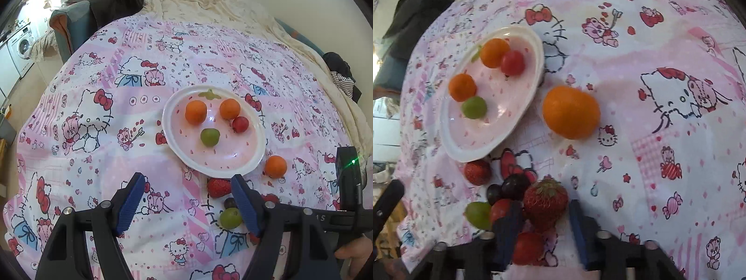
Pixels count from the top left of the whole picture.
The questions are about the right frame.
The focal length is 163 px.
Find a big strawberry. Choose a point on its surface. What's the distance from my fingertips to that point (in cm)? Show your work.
Where the fingertips would meet: pixel (546, 208), depth: about 12.9 cm
Big strawberry: pixel (545, 203), depth: about 11.1 cm
Forward = object depth - fingertip depth = 11.1 - 12.9 = -1.8 cm
Right of the fingertips: about -0.1 cm
Down from the fingertips: about -0.9 cm
Distance = sqrt(forward^2 + right^2 + down^2) = sqrt((-1.8)^2 + (-0.1)^2 + (-0.9)^2) = 2.0 cm
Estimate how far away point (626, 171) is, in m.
0.10
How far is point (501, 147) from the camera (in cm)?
17.5
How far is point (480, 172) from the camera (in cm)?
16.2
